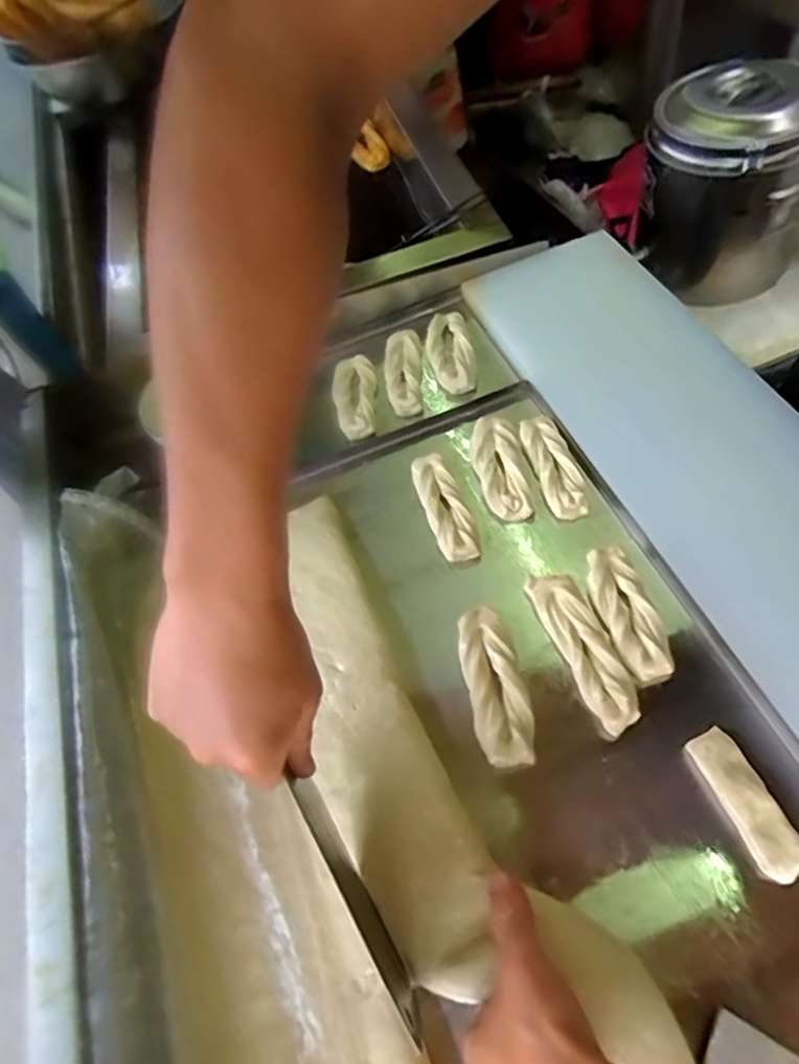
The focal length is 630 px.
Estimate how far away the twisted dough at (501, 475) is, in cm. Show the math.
Edges: (485, 416), (517, 523)
Actual size ≈ 10.7 cm
Size in the image = √((517 − 485)² + (523 − 416)²) = 112 px
Distance from the camera = focal length × actual size / size in the image = 630 × 10.7 / 112 = 60.2 cm
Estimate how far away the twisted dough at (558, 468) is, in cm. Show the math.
Edges: (535, 416), (578, 519)
Actual size ≈ 10.6 cm
Size in the image = √((578 − 535)² + (519 − 416)²) = 112 px
Distance from the camera = focal length × actual size / size in the image = 630 × 10.6 / 112 = 59.6 cm
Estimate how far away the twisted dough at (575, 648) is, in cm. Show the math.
Edges: (538, 577), (622, 734)
Actual size ≈ 13.9 cm
Size in the image = √((622 − 538)² + (734 − 577)²) = 178 px
Distance from the camera = focal length × actual size / size in the image = 630 × 13.9 / 178 = 49.2 cm
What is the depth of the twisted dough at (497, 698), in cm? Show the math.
Edges: (479, 607), (514, 768)
Actual size ≈ 12.7 cm
Size in the image = √((514 − 479)² + (768 − 607)²) = 165 px
Distance from the camera = focal length × actual size / size in the image = 630 × 12.7 / 165 = 48.5 cm
